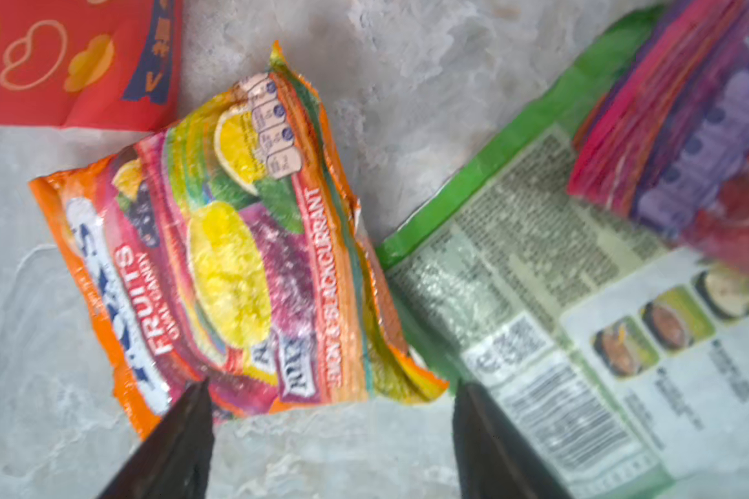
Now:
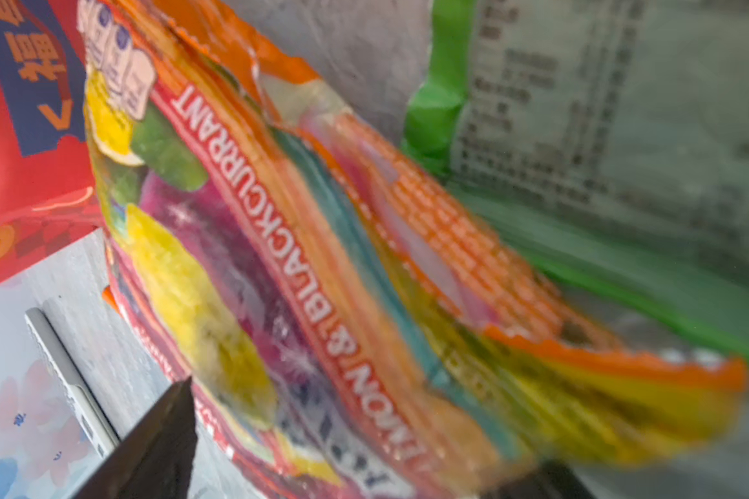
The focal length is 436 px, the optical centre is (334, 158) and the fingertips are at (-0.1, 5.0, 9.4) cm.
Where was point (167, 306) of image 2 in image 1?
[205, 261]
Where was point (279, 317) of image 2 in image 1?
[305, 307]
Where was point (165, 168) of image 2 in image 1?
[274, 209]
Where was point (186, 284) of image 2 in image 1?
[241, 263]
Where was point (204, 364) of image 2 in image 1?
[215, 302]
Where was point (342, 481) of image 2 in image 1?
[276, 383]
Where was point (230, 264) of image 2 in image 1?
[291, 274]
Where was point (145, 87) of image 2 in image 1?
[289, 169]
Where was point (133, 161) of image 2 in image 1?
[250, 190]
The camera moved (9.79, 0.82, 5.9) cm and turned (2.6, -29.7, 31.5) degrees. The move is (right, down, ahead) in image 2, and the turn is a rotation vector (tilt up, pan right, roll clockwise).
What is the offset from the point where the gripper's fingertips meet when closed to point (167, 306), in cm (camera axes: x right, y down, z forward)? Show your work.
In image 1: (205, 261)
Lens distortion: small
Without the rotation = (205, 261) rotated by (-2.6, 29.7, -31.5) degrees = (507, 275)
Parallax in x = 507 - 167 = 340 px
Pixels from centre = 507 - 334 = 173 px
Depth = (focal length * move right - pixels from centre * move ahead) / parallax = (436 * 9.79 - 173 * 5.9) / 340 = (4268.44 - 1020.7) / 340 = 3247.74 / 340 = 9.6 cm
Right of the camera: about -3.7 cm
Down from the camera: about 3.0 cm
Offset = (right, down, depth) - fingertips = (-3.7, 3.0, 9.6) - (-0.1, 5.0, 9.4) = (-3.6, -2.0, 0.2) cm
If I closed now, would that point be between the fingertips? maybe
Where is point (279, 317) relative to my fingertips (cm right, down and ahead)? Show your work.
In image 1: (305, 307)
Lens distortion: small
Without the rotation = (305, 307) rotated by (-2.6, 29.7, -31.5) degrees = (645, 278)
Parallax in x = 645 - 279 = 366 px
Pixels from centre = 645 - 334 = 311 px
Depth = (focal length * move right - pixels from centre * move ahead) / parallax = (436 * 9.79 - 311 * 5.9) / 366 = (4268.44 - 1834.9) / 366 = 2433.54 / 366 = 6.6 cm
Right of the camera = (x - centre x) * depth / focal length = (279 - 334) * 6.6 / 436 = -0.8 cm
Down from the camera = (y - centre y) * depth / focal length = (317 - 158) * 6.6 / 436 = 2.4 cm
Offset = (right, down, depth) - fingertips = (-0.8, 2.4, 6.6) - (-0.1, 5.0, 9.4) = (-0.7, -2.6, -2.8) cm
If I closed now, would that point be between the fingertips? no
